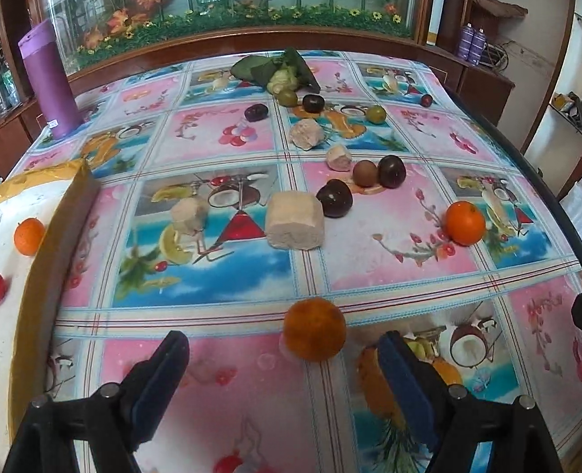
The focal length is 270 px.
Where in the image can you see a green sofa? There isn't a green sofa in this view.
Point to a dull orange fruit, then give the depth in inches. (314,329), 4.9 inches
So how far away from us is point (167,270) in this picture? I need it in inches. 6.7 inches or so.
